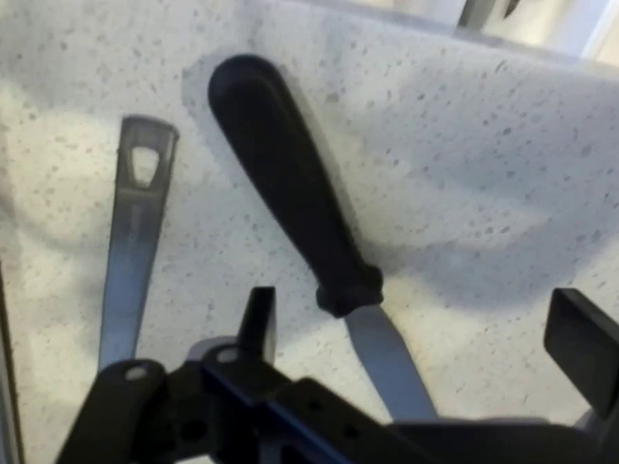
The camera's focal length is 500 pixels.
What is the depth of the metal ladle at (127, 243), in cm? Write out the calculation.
Physical size: about 2.1 cm
Edges: (109, 241), (157, 247)
Size in the image = sqrt((157 - 109)^2 + (247 - 241)^2) = 48 px
Distance from the camera = focal length * physical size / size in the image = 500 * 2.1 / 48 = 21.9 cm
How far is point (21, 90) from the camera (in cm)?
18.8
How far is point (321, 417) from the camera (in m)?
0.088
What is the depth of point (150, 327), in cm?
26.3
